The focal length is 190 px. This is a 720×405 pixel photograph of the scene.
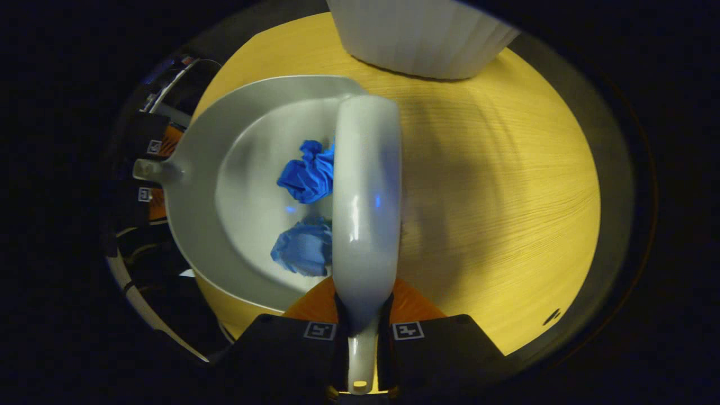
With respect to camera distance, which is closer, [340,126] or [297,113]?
[340,126]

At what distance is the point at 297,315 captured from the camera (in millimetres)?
85

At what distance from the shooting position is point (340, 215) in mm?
98

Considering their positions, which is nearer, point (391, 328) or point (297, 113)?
point (391, 328)

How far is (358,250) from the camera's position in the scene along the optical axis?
94 millimetres

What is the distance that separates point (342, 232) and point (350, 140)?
56 mm

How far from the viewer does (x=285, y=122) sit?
141mm

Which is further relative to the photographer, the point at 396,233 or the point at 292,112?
the point at 292,112

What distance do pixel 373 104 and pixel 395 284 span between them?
5.10 inches

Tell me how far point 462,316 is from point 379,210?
7.7 centimetres

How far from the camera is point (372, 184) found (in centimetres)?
9.1

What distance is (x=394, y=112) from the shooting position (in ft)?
0.295

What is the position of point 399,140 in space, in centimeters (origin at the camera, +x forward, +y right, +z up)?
(9.2, 2.4, 5.0)

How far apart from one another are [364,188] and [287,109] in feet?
0.423

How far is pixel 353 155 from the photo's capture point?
91 millimetres

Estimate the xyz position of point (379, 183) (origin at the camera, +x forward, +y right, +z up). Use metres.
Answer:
(0.091, 0.012, 0.021)

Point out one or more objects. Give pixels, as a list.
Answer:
- dustpan (247,186)

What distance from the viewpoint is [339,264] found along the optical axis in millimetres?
100
